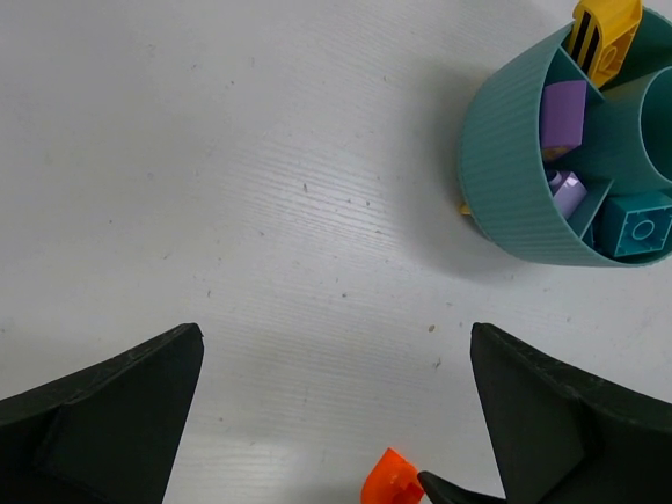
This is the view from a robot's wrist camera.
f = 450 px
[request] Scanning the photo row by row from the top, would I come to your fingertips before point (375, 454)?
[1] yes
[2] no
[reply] 1
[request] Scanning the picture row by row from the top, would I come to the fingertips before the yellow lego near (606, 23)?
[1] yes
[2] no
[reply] 2
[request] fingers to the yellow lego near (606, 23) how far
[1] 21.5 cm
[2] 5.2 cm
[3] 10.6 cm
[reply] 1
